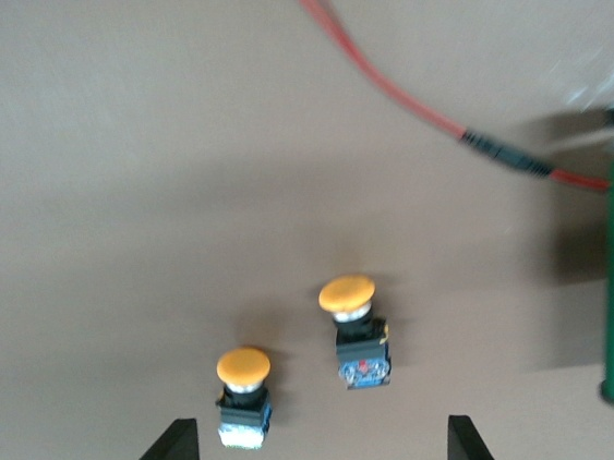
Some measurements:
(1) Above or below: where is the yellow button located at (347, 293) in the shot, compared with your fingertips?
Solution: Above
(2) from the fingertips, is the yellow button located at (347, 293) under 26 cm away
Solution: Yes
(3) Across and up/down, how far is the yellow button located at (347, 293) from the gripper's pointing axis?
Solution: 0.7 cm to the right / 3.3 cm up
